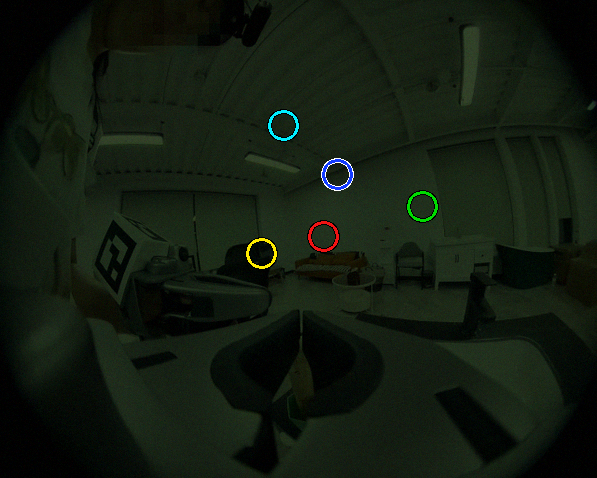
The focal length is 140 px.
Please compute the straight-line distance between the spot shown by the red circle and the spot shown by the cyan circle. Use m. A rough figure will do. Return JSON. {"result_m": 3.0}
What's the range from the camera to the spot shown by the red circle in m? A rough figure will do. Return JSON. {"result_m": 4.2}
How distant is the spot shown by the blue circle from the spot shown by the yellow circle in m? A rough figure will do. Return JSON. {"result_m": 3.5}
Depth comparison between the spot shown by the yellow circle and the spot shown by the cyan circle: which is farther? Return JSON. {"result": "spot shown by the cyan circle"}
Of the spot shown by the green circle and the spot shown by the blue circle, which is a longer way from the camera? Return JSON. {"result": "spot shown by the blue circle"}
